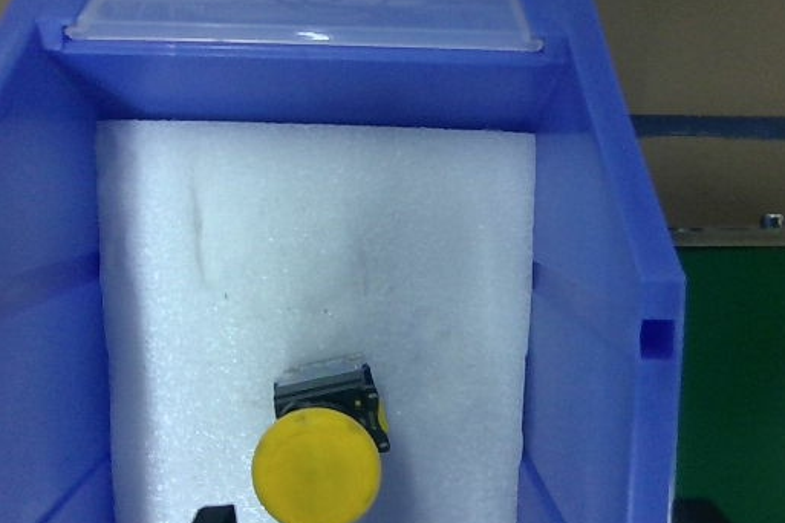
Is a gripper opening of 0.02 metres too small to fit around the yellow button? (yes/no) yes
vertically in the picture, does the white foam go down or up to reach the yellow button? down
